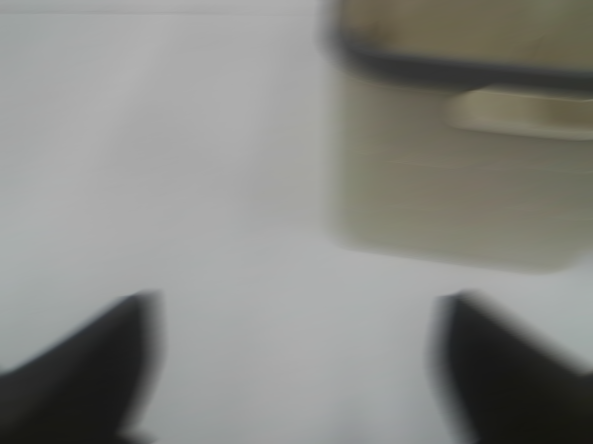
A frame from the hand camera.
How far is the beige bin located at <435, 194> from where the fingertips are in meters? 0.242 metres
